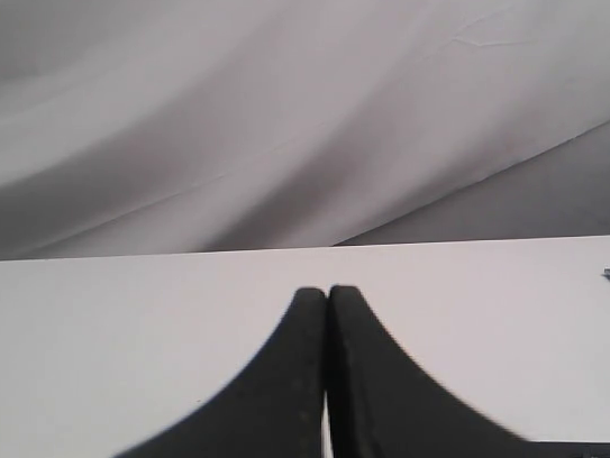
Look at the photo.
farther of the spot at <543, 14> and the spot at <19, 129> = The spot at <19, 129>.
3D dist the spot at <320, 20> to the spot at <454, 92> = 18.2 cm.
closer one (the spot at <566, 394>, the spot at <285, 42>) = The spot at <566, 394>.
